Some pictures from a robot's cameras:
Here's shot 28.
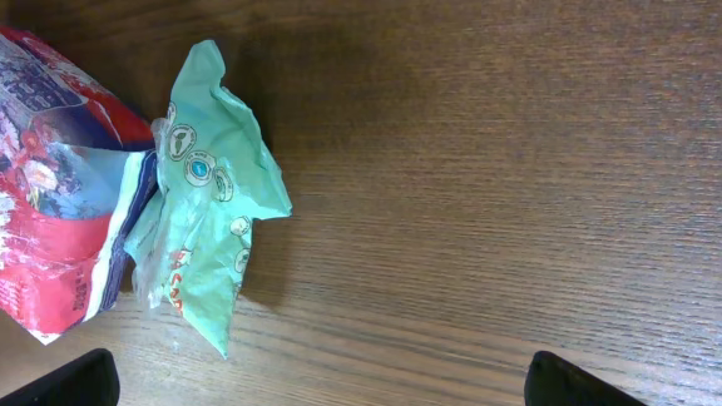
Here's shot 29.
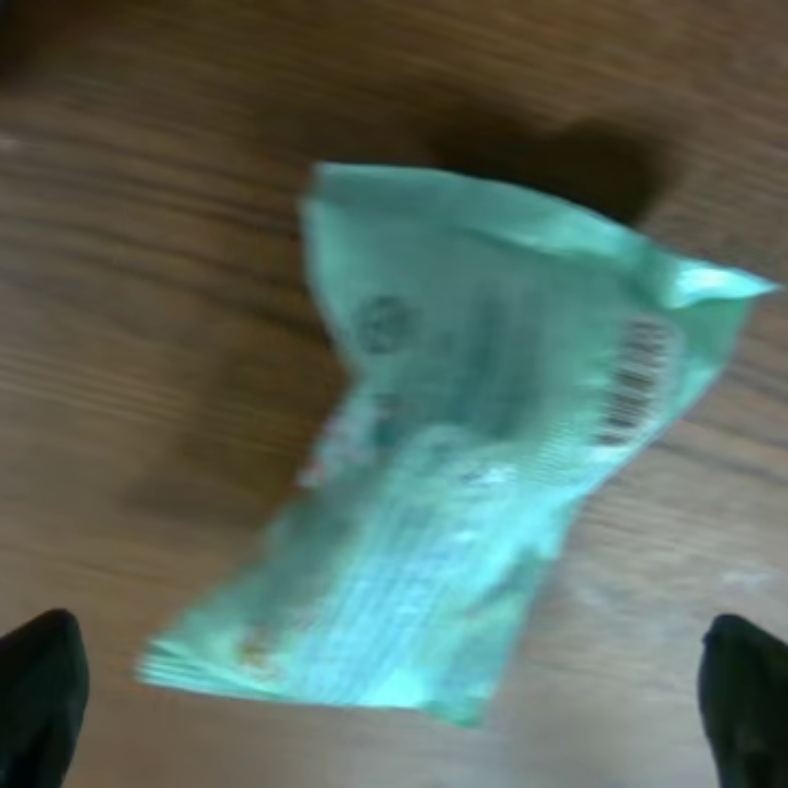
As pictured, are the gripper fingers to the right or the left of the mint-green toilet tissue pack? left
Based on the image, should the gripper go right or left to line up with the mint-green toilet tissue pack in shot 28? left
